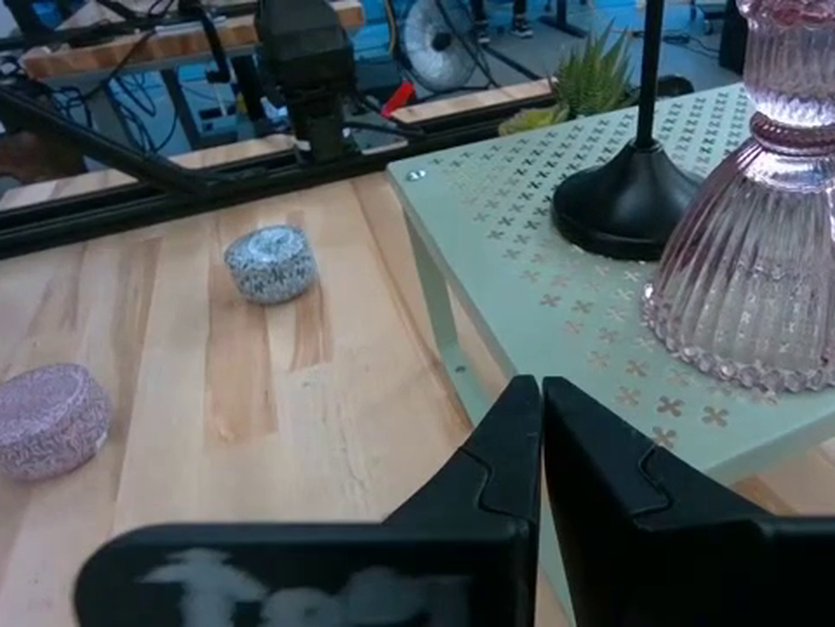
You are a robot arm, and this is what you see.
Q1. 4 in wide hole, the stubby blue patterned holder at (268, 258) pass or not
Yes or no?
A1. Yes

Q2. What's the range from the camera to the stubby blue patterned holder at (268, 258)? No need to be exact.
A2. That's 0.42 m.

